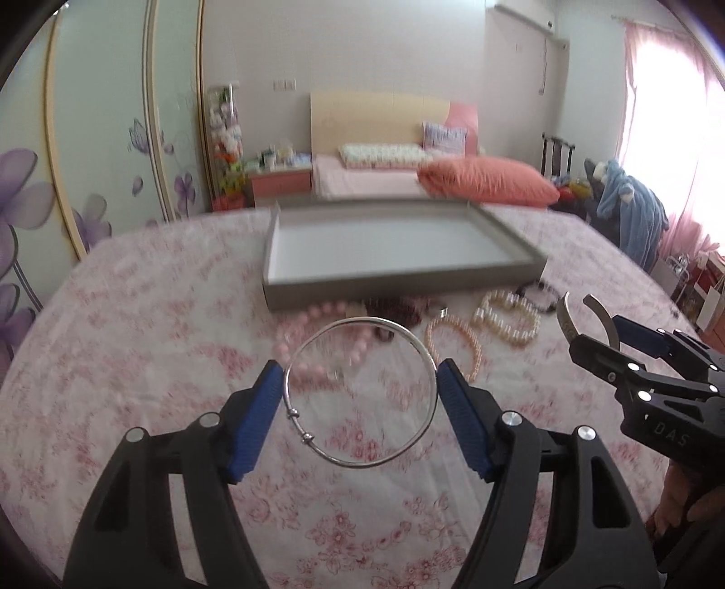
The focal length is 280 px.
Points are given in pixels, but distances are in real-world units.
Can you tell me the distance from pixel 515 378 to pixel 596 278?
0.299m

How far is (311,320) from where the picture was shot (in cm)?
25.1

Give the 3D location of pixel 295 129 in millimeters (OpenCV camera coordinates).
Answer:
(-534, -1345, 1928)

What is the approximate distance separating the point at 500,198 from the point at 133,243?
1438mm

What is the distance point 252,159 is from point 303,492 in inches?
92.89

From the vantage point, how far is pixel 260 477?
0.138 m

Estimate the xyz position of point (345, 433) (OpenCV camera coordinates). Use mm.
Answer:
(-11, 91, 168)

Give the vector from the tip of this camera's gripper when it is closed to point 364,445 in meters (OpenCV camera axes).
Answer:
(0.002, 0.062, 0.031)

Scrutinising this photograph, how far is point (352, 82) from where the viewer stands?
5.775 ft

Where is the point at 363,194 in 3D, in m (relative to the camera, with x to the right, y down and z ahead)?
(0.011, -0.535, 1.402)

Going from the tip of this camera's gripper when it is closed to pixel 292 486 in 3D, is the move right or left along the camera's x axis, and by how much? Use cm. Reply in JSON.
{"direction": "left", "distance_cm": 4.1}

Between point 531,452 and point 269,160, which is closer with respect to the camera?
point 531,452

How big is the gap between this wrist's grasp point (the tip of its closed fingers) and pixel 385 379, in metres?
0.081

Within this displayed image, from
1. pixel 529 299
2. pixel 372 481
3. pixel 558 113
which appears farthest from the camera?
pixel 558 113

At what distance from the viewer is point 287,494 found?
5.19 inches

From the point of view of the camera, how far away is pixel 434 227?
409mm

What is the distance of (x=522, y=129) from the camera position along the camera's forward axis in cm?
220.3

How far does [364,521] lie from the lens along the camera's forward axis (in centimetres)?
12.1

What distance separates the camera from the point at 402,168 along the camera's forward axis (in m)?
1.805

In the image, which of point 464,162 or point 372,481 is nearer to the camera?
point 372,481

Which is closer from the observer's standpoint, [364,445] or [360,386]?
[364,445]

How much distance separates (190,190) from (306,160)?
0.894 m

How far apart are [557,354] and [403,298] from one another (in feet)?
0.555

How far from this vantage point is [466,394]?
84 millimetres

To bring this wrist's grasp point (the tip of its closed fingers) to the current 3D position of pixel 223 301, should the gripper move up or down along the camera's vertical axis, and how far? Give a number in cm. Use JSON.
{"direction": "up", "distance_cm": 2.9}

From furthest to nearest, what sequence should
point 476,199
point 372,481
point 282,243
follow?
point 476,199
point 282,243
point 372,481

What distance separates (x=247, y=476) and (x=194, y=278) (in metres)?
0.246
